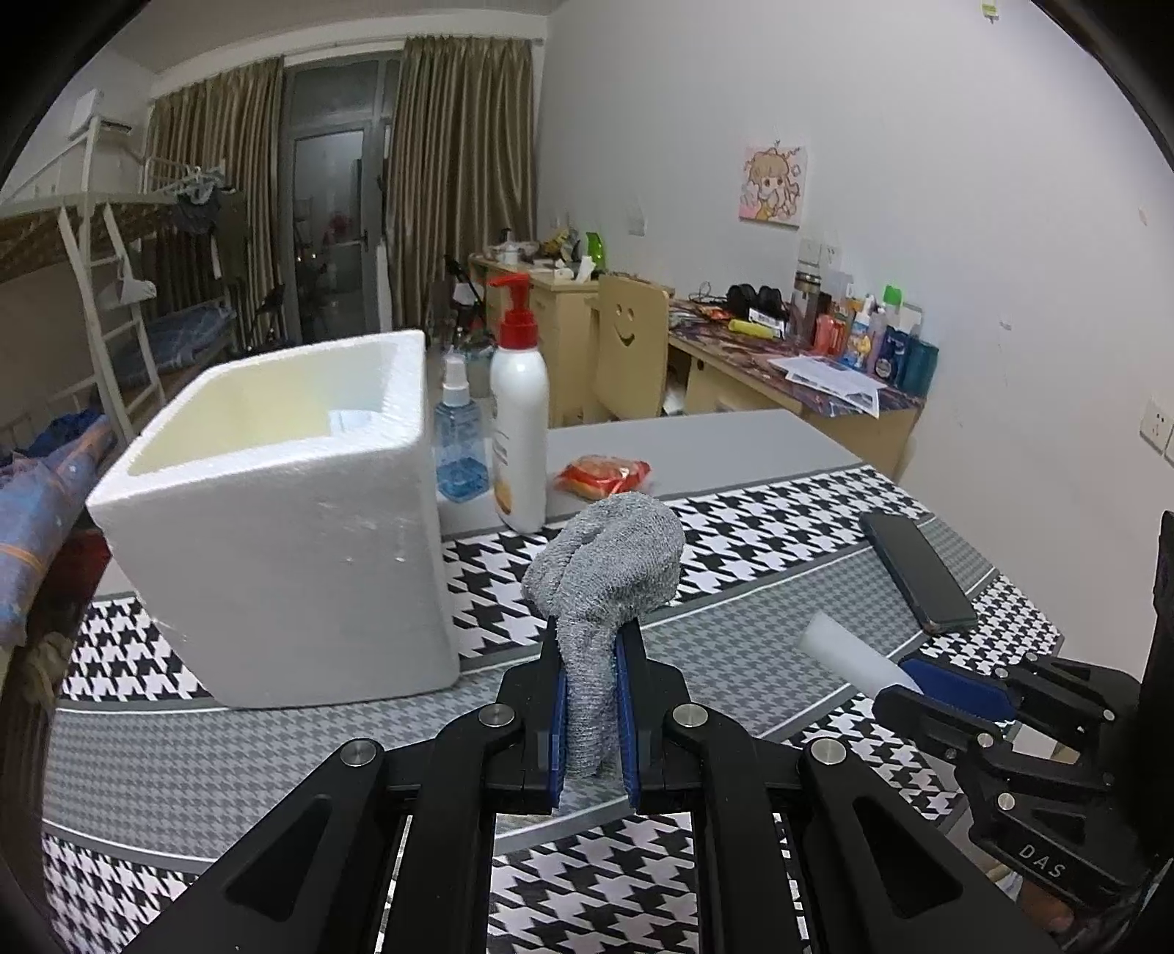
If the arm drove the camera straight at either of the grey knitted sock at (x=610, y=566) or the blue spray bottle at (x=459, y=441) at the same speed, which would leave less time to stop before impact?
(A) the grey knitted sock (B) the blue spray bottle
A
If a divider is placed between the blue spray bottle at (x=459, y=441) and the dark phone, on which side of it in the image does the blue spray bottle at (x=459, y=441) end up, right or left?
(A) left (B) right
A
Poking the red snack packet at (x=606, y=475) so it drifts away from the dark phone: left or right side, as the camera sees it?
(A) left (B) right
B
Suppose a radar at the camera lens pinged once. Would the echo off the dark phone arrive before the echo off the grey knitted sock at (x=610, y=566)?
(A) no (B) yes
A
